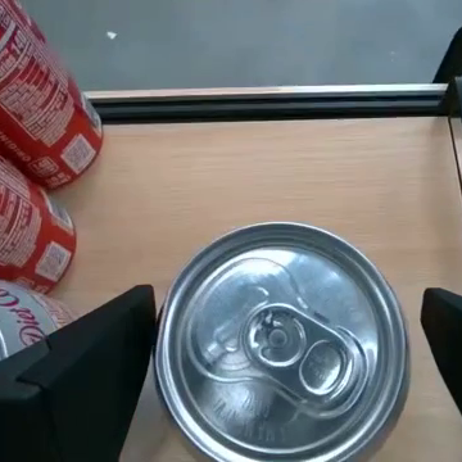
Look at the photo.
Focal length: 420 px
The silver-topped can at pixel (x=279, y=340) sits 0.7 inches from the gripper's fingertips.
